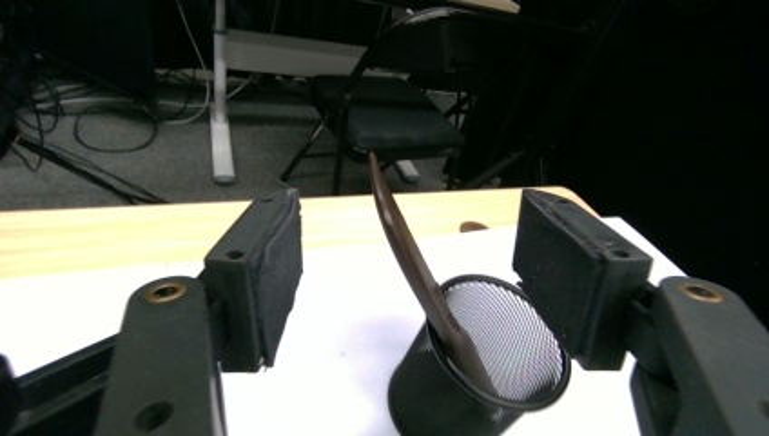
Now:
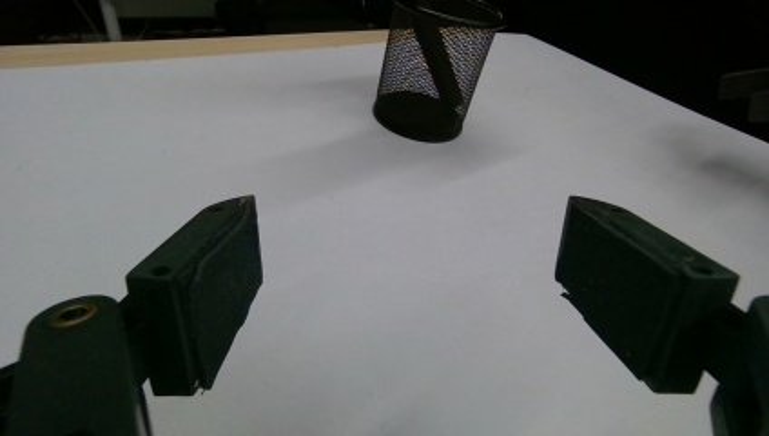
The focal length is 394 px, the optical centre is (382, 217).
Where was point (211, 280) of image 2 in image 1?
on the gripper
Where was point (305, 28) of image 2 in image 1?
[388, 119]
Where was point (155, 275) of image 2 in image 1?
on the gripper
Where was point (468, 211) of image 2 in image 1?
out of view
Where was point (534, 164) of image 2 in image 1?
out of view
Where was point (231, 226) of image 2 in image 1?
on the gripper
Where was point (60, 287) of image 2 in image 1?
out of view
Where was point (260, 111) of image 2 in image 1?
[254, 378]
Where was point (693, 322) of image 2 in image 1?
on the gripper
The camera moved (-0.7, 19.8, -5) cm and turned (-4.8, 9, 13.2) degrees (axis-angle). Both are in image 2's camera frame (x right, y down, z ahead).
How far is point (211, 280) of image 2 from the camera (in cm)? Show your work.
Match in image 1: it moves with the camera, so can't triangulate
Estimated depth ≈ 7.7 cm
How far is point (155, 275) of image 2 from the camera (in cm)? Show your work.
Match in image 1: it moves with the camera, so can't triangulate
Estimated depth ≈ 6.8 cm
